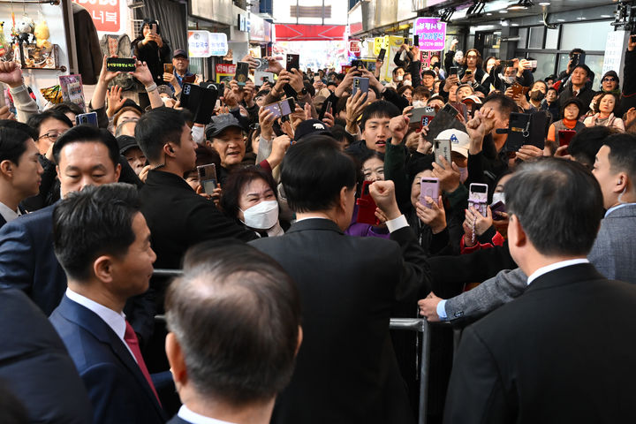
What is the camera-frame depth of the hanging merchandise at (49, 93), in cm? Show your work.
Opposite edges: (41, 94), (61, 89)
Real size across the line of sight ≈ 15.8 cm
Size in pixels = √((61 - 41)² + (94 - 89)²) = 21 px
Focal length ≈ 560 px
Depth = focal length × real size / size in pixels = 560 × 15.8 / 21 = 421.3 cm
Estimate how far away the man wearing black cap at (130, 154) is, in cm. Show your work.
Opposite edges: (117, 136), (139, 175)
Real size across the line of sight ≈ 29.4 cm
Size in pixels = √((139 - 117)² + (175 - 136)²) = 45 px
Depth = focal length × real size / size in pixels = 560 × 29.4 / 45 = 365.9 cm
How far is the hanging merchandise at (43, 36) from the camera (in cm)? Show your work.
Opposite edges: (41, 20), (46, 49)
Real size across the line of sight ≈ 26.1 cm
Size in pixels = √((46 - 41)² + (49 - 20)²) = 29 px
Depth = focal length × real size / size in pixels = 560 × 26.1 / 29 = 504.0 cm
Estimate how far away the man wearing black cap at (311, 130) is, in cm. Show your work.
Opposite edges: (293, 139), (332, 135)
Real size across the line of sight ≈ 28.3 cm
Size in pixels = √((332 - 293)² + (139 - 135)²) = 39 px
Depth = focal length × real size / size in pixels = 560 × 28.3 / 39 = 406.4 cm
